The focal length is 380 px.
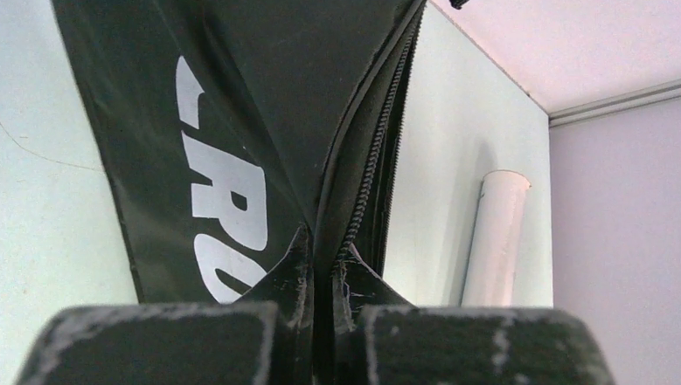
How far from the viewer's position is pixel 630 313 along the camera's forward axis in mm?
718

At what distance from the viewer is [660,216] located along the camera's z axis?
2.375ft

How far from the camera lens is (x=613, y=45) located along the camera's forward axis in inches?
26.24

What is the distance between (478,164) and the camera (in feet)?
2.041

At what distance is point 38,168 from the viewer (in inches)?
9.41

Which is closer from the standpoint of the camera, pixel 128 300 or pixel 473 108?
pixel 128 300

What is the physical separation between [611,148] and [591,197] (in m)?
0.113

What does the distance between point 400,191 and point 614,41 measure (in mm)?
510

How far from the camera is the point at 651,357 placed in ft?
2.229

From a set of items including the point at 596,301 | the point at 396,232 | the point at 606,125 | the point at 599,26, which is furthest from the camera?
the point at 606,125

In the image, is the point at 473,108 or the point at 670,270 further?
the point at 670,270

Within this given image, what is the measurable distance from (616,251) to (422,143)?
0.532 metres

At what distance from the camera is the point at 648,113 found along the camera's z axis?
78.6 cm

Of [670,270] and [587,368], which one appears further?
[670,270]

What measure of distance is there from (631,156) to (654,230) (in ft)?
0.519

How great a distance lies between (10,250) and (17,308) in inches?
1.42

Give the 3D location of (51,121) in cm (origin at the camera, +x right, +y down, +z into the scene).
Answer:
(-19.6, -4.8, 24.7)

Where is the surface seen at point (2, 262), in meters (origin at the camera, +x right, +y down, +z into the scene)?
(-0.206, 0.042, 0.222)

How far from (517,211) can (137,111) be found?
513mm

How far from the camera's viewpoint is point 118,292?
260mm

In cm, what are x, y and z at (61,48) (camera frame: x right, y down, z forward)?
(-19.5, -10.1, 25.6)

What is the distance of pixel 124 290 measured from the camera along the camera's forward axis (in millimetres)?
263

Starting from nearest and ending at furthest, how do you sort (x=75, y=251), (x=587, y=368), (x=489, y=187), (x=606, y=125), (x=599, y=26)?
1. (x=587, y=368)
2. (x=75, y=251)
3. (x=489, y=187)
4. (x=599, y=26)
5. (x=606, y=125)
